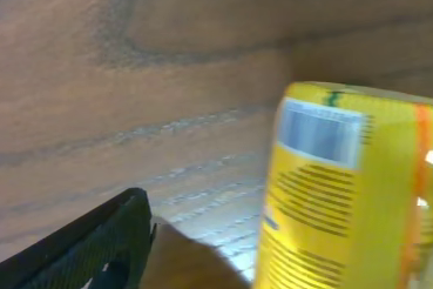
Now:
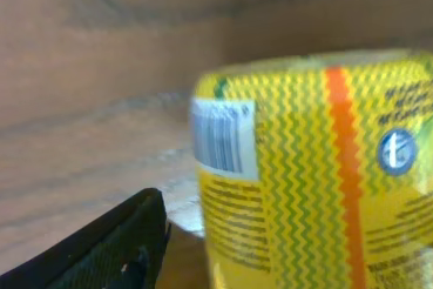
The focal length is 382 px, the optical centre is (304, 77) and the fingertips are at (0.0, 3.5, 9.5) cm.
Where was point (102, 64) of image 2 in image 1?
[125, 96]
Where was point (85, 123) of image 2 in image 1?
[107, 146]
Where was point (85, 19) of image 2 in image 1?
[111, 60]
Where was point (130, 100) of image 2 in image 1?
[147, 127]
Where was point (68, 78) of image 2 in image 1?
[95, 107]
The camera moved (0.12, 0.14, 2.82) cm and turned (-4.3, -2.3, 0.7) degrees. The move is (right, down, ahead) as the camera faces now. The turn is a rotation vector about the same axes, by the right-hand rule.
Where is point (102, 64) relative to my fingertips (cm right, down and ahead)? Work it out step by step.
Same point in image 1: (125, 96)
Lens distortion: small
Corrected for the turn = (125, 96) rotated by (4.3, 2.3, -0.7) degrees = (144, 69)
Shift in x = 144 − 102 = 42 px
Pixels from centre = 144 − 304 = -160 px
Depth = (focal length × move right − pixels from centre × move ahead) ÷ shift = (382 × 0.12 − (-160) × 2.82) ÷ 42 = (45.84 − (-451.2)) ÷ 42 = 497.04 ÷ 42 = 11.8 cm
Right of the camera = (x − centre x) × depth ÷ focal length = (102 − 304) × 11.8 ÷ 382 = -6.2 cm
Down from the camera = (y − centre y) × depth ÷ focal length = (64 − 77) × 11.8 ÷ 382 = -0.4 cm
From the fingertips = (right, down, depth) − fingertips = (-6.2, -0.4, 11.8) − (0.0, 3.5, 9.5) = (-6.2, -3.9, 2.3) cm
Between the fingers? no
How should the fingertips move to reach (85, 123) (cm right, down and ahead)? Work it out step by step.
Same point in image 1: (107, 146)
Lens distortion: small
Corrected for the turn = (107, 146) rotated by (4.3, 2.3, -0.7) degrees = (129, 118)
Shift in x = 129 − 85 = 44 px
Pixels from centre = 129 − 304 = -175 px
Depth = (focal length × move right − pixels from centre × move ahead) ÷ shift = (382 × 0.12 − (-175) × 2.82) ÷ 44 = (45.84 − (-493.5)) ÷ 44 = 539.34 ÷ 44 = 12.3 cm
Right of the camera = (x − centre x) × depth ÷ focal length = (85 − 304) × 12.3 ÷ 382 = -7.1 cm
Down from the camera = (y − centre y) × depth ÷ focal length = (123 − 77) × 12.3 ÷ 382 = 1.5 cm
From the fingertips = (right, down, depth) − fingertips = (-7.1, 1.5, 12.3) − (0.0, 3.5, 9.5) = (-7.1, -2.0, 2.8) cm
Between the fingers? no
